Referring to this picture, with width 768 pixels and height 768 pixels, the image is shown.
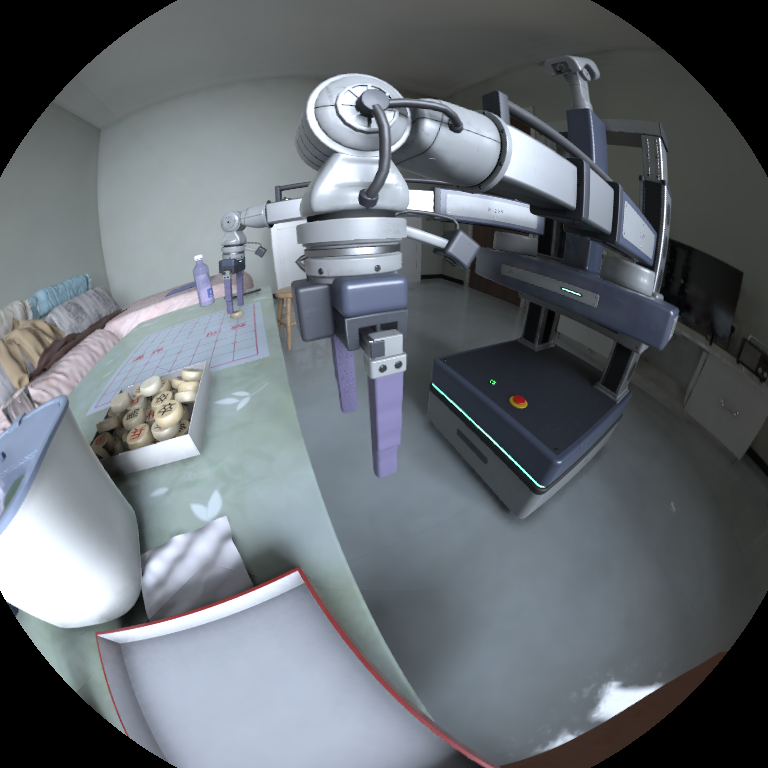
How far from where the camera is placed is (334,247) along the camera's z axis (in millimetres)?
128

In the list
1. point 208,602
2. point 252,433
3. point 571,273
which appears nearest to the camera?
point 208,602

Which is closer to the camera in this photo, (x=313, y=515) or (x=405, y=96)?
(x=313, y=515)

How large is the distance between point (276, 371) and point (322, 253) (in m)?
0.30

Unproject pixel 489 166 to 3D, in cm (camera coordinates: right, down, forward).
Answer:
(7.3, -15.1, 12.8)

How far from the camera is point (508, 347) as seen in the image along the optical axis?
2.782 feet

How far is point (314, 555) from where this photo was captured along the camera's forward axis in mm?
162

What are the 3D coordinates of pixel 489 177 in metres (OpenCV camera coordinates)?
(0.077, -0.150, 0.139)

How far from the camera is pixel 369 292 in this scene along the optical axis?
13.2 centimetres

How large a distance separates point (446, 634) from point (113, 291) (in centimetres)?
357.1

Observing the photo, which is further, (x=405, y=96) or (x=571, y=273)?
(x=405, y=96)

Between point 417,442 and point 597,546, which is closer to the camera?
point 597,546

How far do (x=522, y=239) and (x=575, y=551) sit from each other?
833 millimetres

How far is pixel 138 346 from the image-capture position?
0.55 metres

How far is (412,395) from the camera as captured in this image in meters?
1.06

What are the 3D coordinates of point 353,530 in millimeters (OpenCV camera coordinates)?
(-76, 365, 583)

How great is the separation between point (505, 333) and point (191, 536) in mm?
1849

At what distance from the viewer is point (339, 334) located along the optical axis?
6.08 inches

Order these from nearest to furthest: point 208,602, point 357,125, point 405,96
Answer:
point 357,125 < point 208,602 < point 405,96

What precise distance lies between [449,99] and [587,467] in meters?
3.90

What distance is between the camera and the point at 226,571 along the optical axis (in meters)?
0.14

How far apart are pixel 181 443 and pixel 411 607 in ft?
1.74

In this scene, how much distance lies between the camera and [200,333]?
56.9 cm
